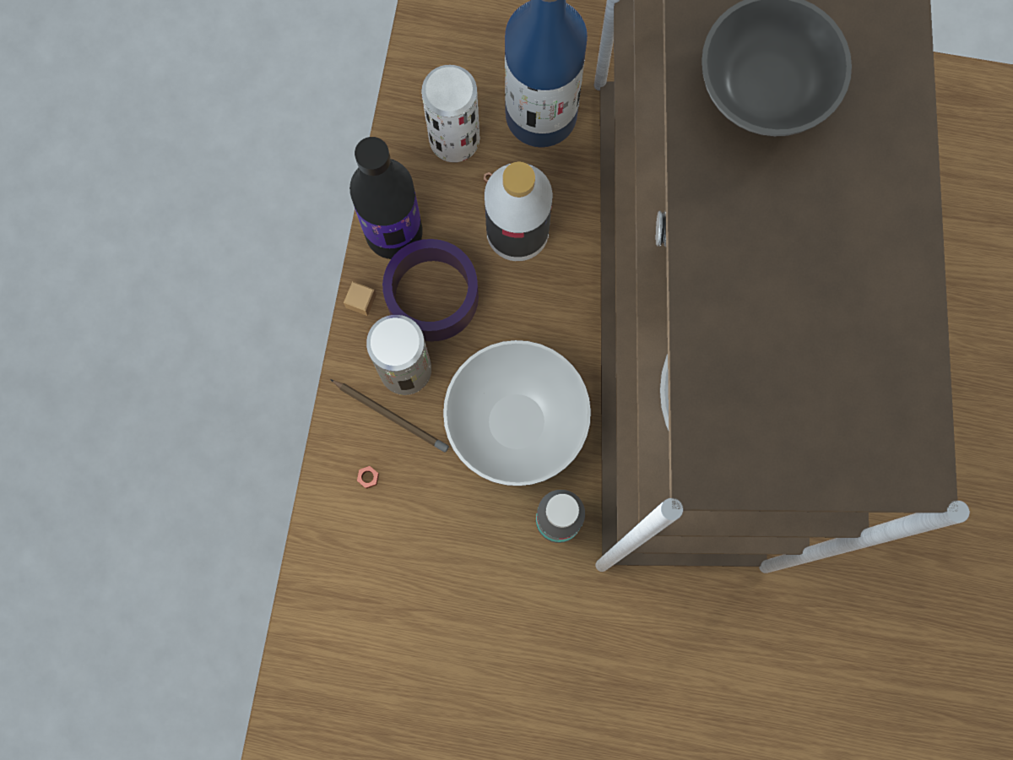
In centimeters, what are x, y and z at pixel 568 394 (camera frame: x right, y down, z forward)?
(6.2, 1.5, 134.8)

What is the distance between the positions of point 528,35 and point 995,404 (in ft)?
1.976

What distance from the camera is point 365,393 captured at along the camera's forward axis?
1.374 meters

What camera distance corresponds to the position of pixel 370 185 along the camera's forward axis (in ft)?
4.001

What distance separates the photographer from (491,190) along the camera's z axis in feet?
4.203

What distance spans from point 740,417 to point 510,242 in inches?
23.53

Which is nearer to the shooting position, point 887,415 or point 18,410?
point 887,415

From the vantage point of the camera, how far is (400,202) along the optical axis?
4.122 ft

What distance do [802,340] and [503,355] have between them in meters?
0.587

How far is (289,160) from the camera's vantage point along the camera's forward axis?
7.889 feet

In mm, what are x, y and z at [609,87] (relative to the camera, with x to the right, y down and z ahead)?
(108, -308, 1426)

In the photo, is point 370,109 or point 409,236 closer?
point 409,236

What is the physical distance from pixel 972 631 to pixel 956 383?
247mm

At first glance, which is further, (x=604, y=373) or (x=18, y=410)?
(x=18, y=410)

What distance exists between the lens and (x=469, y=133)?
1.353 meters

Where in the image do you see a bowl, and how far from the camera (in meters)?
[517,413], 1.366 meters

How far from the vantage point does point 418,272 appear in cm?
139.8

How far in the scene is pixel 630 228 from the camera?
1197mm
